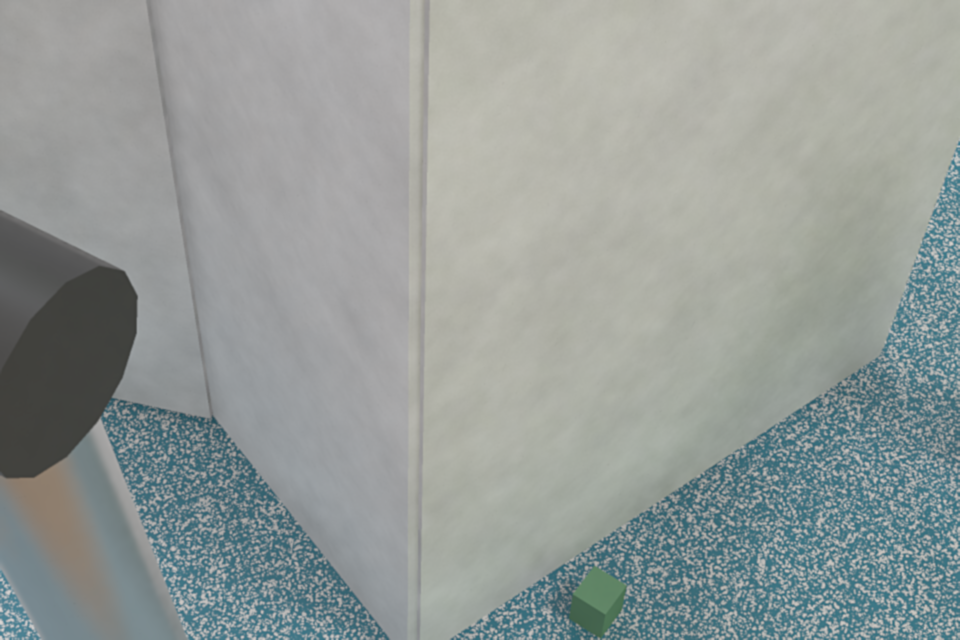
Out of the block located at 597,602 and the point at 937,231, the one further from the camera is the point at 937,231.
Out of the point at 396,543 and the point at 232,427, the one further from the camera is the point at 232,427.
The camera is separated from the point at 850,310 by 121.7 cm.
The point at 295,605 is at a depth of 116.9 cm.
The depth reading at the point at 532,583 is 118.4 cm.
